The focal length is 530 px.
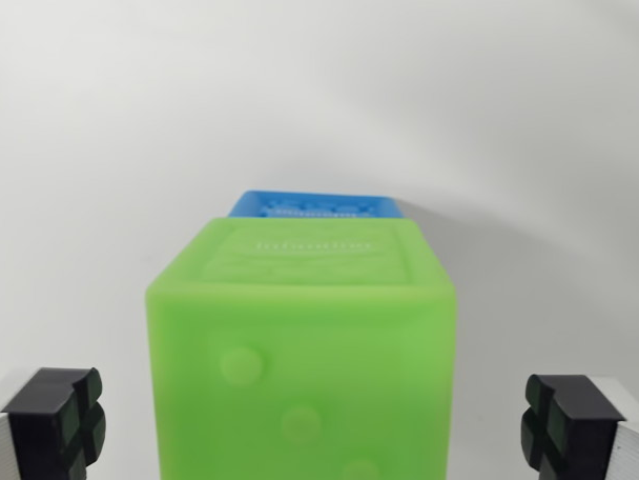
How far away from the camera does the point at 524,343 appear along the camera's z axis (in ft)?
0.669

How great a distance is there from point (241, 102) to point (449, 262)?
93 millimetres

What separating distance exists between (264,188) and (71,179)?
0.219 feet

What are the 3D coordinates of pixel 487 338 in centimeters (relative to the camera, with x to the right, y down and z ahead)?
(6.4, 3.8, 20.3)

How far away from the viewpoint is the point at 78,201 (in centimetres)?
19.0

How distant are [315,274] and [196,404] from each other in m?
0.031

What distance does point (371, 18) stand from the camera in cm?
17.3

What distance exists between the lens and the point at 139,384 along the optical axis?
21.0 cm

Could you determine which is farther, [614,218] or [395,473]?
[614,218]

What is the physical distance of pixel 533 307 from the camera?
20.0 cm

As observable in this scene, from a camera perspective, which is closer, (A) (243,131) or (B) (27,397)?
(B) (27,397)

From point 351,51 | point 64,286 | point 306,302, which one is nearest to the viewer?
point 306,302

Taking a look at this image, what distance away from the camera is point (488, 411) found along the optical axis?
212 millimetres

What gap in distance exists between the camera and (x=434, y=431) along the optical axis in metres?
0.096

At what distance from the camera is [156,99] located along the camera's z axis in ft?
0.592

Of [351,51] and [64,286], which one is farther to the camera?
[64,286]

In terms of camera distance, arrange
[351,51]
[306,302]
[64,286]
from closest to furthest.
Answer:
[306,302] → [351,51] → [64,286]

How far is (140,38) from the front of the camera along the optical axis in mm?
175

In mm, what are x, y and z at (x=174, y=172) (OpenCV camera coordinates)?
(-50, -24, 187)

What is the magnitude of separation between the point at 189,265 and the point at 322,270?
2.5cm

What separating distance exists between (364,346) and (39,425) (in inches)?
2.19

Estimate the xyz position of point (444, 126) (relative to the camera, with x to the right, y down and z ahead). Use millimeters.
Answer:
(43, -39, 182)

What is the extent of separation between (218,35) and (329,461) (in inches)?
5.37
